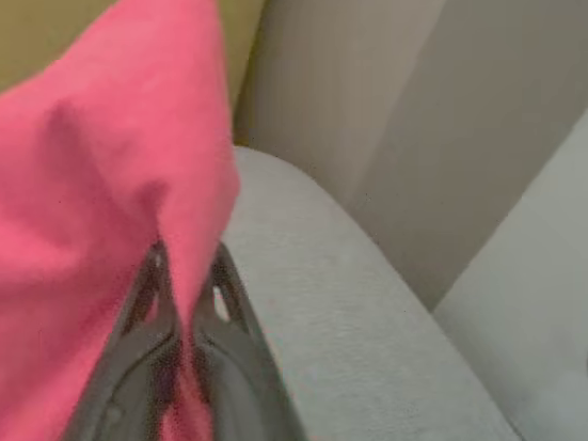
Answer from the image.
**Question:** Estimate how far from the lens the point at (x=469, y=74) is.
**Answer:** 15.1 inches

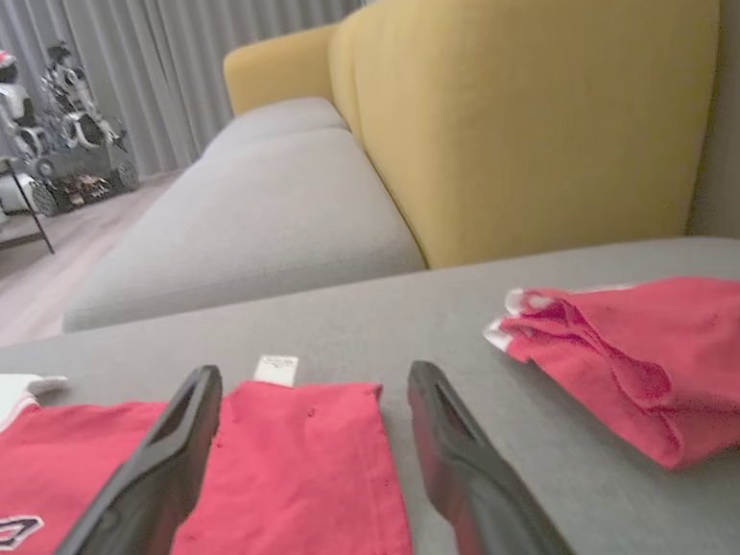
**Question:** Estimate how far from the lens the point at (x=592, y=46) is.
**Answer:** 21.2 inches

